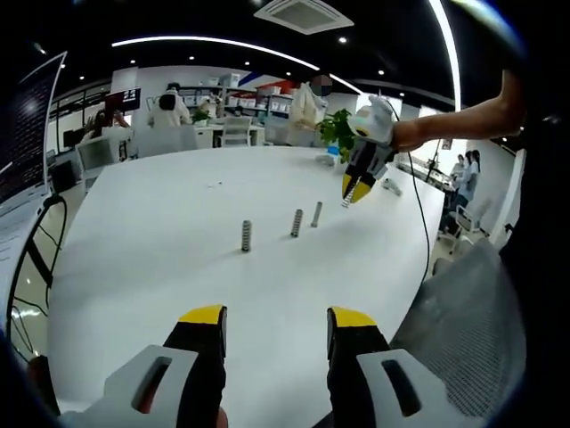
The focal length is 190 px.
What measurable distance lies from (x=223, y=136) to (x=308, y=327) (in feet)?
10.223

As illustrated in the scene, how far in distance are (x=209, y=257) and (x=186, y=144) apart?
1.111 metres

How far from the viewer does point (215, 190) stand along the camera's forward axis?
519mm

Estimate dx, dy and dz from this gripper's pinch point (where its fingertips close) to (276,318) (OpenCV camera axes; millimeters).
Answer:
(-8, 64, 102)

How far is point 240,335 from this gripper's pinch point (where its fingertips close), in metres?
0.116

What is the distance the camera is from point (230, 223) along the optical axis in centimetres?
38.7

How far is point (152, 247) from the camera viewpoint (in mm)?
284

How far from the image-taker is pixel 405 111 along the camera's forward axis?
3922 mm

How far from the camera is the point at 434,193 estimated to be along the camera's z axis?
110.4 centimetres

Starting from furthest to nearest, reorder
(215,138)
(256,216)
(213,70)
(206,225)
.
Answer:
(213,70)
(215,138)
(256,216)
(206,225)

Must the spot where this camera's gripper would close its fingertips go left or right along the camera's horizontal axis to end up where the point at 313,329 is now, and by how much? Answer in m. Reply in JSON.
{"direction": "right", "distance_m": 0.039}

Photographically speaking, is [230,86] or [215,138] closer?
[215,138]

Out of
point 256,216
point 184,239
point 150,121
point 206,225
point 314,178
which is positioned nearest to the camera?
point 184,239

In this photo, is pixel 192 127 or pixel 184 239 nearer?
pixel 184 239

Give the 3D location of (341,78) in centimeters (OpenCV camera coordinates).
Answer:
(183.3, -428.5, 421.8)

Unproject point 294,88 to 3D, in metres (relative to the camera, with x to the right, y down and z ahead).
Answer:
(0.471, -4.464, 5.153)

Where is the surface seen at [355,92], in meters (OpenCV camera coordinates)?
(2.483, -4.269, 4.752)

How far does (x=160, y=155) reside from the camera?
86.0 centimetres

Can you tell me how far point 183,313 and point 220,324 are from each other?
16.2cm

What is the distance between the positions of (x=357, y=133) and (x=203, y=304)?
0.365 m

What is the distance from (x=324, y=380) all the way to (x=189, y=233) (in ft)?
1.090

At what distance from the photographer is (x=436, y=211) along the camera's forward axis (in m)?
0.710

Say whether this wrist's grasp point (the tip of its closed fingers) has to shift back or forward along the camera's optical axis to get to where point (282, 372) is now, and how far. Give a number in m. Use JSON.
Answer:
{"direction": "forward", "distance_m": 0.040}

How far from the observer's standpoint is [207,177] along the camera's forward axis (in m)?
0.602

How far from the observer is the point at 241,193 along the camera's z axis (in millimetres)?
522

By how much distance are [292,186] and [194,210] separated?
335mm

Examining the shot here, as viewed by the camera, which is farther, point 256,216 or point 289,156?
point 289,156
